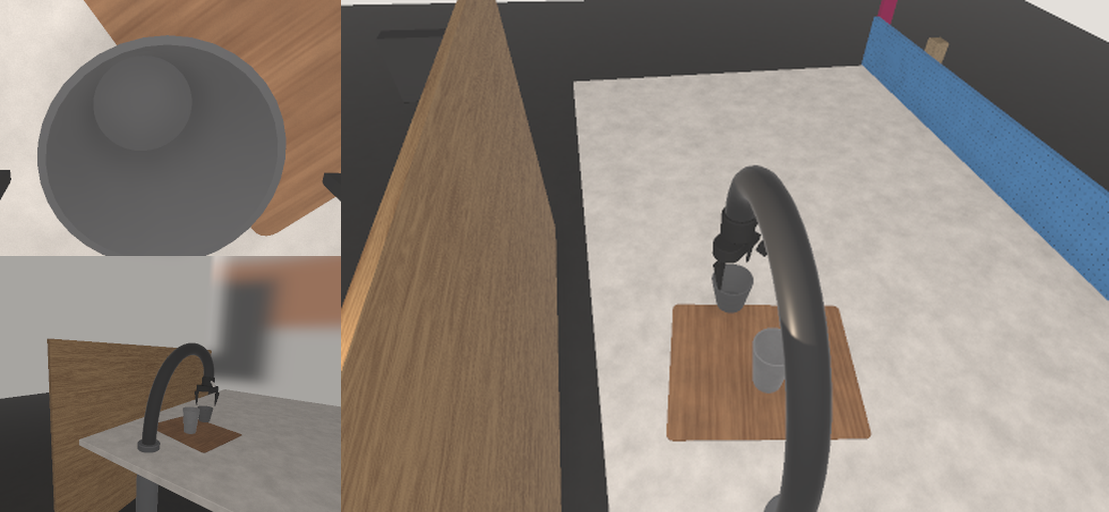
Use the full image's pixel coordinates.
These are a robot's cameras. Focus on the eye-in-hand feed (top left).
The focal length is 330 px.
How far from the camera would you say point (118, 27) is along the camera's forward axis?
0.563 feet

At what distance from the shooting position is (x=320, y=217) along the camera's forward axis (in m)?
0.242

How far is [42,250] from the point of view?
0.215 meters

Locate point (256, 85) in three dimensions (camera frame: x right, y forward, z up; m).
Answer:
(0.029, 0.116, 0.015)

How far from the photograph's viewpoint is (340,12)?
19.2 centimetres

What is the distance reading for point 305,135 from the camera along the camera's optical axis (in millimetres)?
215

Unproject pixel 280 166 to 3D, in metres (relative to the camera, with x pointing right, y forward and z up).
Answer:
(0.039, 0.128, -0.014)

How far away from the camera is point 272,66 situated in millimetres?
196

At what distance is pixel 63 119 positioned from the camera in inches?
4.87

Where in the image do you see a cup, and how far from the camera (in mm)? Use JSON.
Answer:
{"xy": [161, 151], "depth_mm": 193}

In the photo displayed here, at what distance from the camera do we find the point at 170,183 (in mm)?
169
